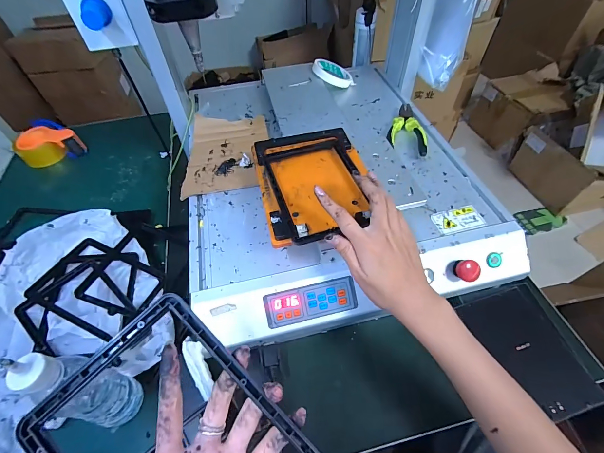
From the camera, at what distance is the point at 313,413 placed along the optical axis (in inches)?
16.08

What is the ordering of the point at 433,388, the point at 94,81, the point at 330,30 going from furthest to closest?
the point at 330,30
the point at 94,81
the point at 433,388

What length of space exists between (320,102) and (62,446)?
0.667m

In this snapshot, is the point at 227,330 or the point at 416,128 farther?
the point at 416,128

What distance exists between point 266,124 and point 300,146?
0.522 ft

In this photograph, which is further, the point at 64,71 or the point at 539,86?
the point at 539,86

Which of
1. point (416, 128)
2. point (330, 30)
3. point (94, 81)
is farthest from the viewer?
point (330, 30)

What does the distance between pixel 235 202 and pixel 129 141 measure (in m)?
0.475

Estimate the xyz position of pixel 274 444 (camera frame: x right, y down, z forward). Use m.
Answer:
(-0.019, 0.154, 0.212)

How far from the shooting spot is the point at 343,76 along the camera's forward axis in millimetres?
688

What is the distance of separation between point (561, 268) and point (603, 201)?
16.12 inches

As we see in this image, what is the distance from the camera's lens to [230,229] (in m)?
0.440

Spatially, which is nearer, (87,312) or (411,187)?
(411,187)

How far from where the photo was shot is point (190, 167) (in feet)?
1.691

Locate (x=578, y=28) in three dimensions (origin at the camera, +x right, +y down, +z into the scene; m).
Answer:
(1.566, -1.117, 1.710)

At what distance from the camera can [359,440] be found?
0.390m

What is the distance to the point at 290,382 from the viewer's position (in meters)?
0.425

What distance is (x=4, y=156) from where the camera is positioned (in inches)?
30.04

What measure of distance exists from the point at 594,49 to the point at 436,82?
6.093ft

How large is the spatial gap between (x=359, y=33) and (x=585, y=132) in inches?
50.13

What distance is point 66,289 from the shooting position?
0.470 m

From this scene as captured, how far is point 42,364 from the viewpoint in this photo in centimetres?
28.3

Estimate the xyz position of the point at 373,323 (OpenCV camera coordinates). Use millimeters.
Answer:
(109, 149, 464)
